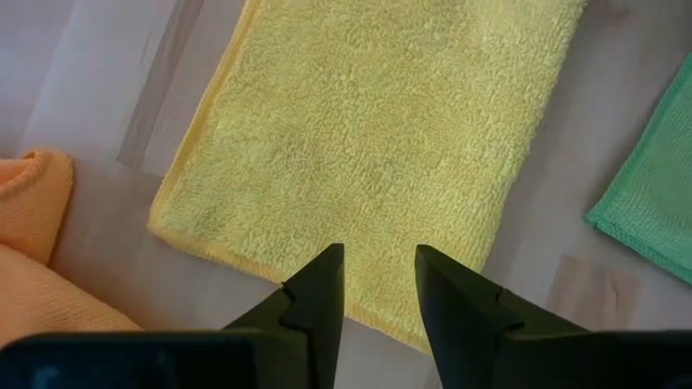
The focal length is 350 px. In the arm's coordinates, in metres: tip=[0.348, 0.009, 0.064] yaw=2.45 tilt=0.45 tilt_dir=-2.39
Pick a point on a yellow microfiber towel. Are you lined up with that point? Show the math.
Yellow microfiber towel: at (357, 142)
Going straight down, the gripper lands at: (363, 250)
Offset right in the picture: about -0.004 m
Offset up in the picture: about 0.051 m
Picture right, in the arm's axes = (cos(yaw), sin(yaw)) = (cos(2.45), sin(2.45)) = (-0.770, 0.638)
Picture up, in the arm's axes = (-sin(yaw), cos(yaw)) = (-0.638, -0.770)
Move = offset right * picture right + offset up * picture up = -0.004 * (-0.770, 0.638) + 0.051 * (-0.638, -0.770) = (-0.029, -0.042) m
New position = tip + move = (0.348, 0.009) + (-0.029, -0.042) = (0.319, -0.033) m
Distance to move = sqrt((-0.029)^2 + (-0.042)^2) = 0.051 m
Lined up (within 0.02 m)? 0.051 >= 0.02, so no
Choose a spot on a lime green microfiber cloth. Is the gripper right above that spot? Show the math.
Lime green microfiber cloth: at (640, 214)
Going straight down, the gripper lands at: (363, 250)
Offset right in the picture: about 0.136 m
Offset up in the picture: about 0.016 m
Picture right, in the arm's axes = (cos(yaw), sin(yaw)) = (cos(2.45), sin(2.45)) = (-0.770, 0.638)
Picture up, in the arm's axes = (-sin(yaw), cos(yaw)) = (-0.638, -0.770)
Move = offset right * picture right + offset up * picture up = 0.136 * (-0.770, 0.638) + 0.016 * (-0.638, -0.770) = (-0.115, 0.074) m
New position = tip + move = (0.348, 0.009) + (-0.115, 0.074) = (0.233, 0.083) m
Distance to move = sqrt((-0.115)^2 + 0.074^2) = 0.137 m
Lined up (within 0.02 m)? 0.137 >= 0.02, so no
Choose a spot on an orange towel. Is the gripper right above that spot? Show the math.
Orange towel: at (44, 304)
Going straight down, the gripper lands at: (363, 250)
Offset right in the picture: about -0.134 m
Offset up in the picture: about -0.021 m
Picture right, in the arm's axes = (cos(yaw), sin(yaw)) = (cos(2.45), sin(2.45)) = (-0.770, 0.638)
Picture up, in the arm's axes = (-sin(yaw), cos(yaw)) = (-0.638, -0.770)
Move = offset right * picture right + offset up * picture up = -0.134 * (-0.770, 0.638) + (-0.021) * (-0.638, -0.770) = (0.117, -0.069) m
New position = tip + move = (0.348, 0.009) + (0.117, -0.069) = (0.465, -0.060) m
Distance to move = sqrt(0.117^2 + (-0.069)^2) = 0.136 m
Lined up (within 0.02 m)? 0.136 >= 0.02, so no
